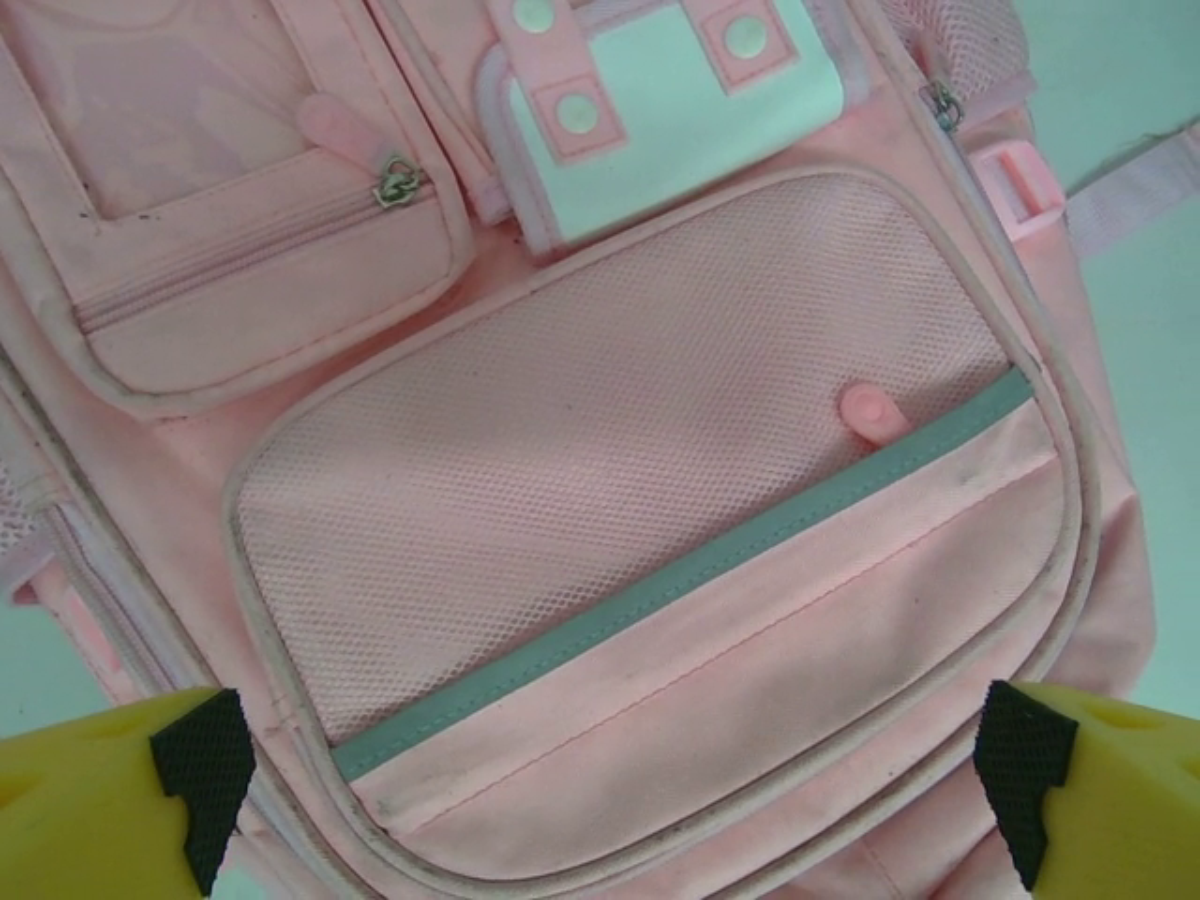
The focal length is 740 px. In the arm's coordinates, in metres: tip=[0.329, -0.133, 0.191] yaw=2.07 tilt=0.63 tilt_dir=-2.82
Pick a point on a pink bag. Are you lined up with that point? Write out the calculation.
Pink bag: pixel (565, 398)
Spot straight below the gripper: (566, 649)
Offset right in the picture ≈ 0.001 m
Offset up in the picture ≈ 0.067 m
Picture right, in the arm's axes = (cos(yaw), sin(yaw)) = (cos(2.07), sin(2.07)) = (-0.479, 0.878)
Picture up, in the arm's axes = (-sin(yaw), cos(yaw)) = (-0.878, -0.479)
Move = offset right * picture right + offset up * picture up = 0.001 * (-0.479, 0.878) + 0.067 * (-0.878, -0.479) = (-0.059, -0.031) m
Goal = tip + move = (0.329, -0.133) + (-0.059, -0.031) = (0.270, -0.164) m
Length of the move = sqrt((-0.059)^2 + (-0.031)^2) = 0.067 m
Lined up (within 0.02 m)? 0.067 >= 0.02, so no
